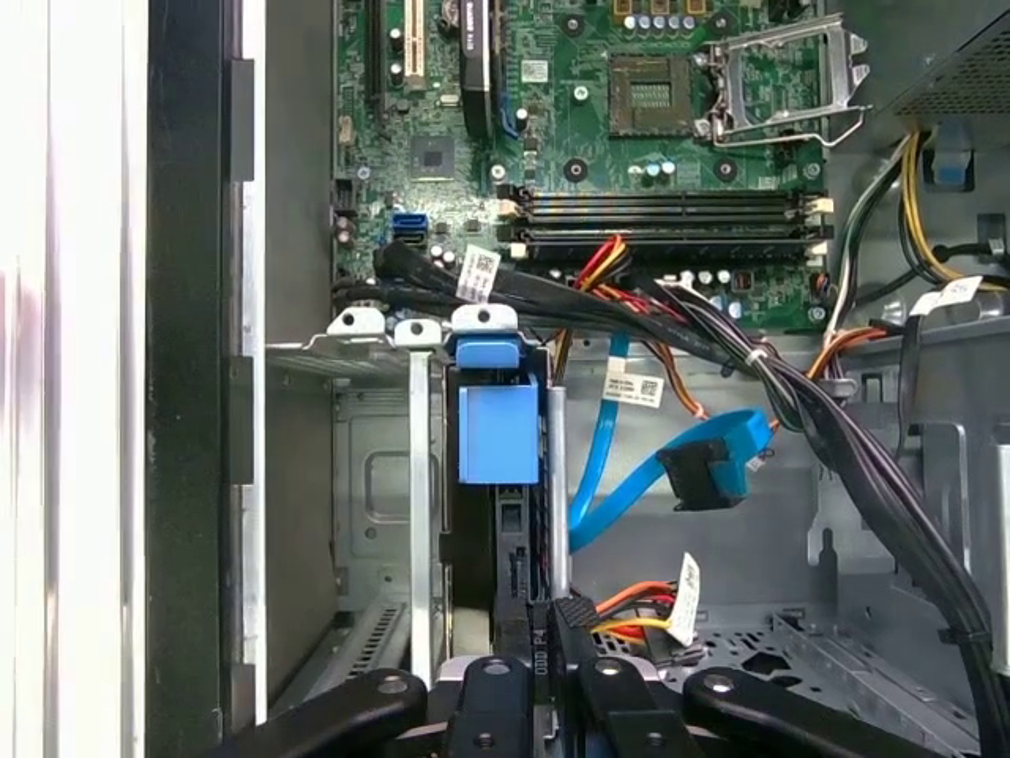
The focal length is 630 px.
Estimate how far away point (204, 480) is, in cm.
14.9
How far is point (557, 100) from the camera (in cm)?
31.3
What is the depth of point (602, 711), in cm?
9.7
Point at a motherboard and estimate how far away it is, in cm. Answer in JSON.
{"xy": [531, 130], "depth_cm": 31.3}
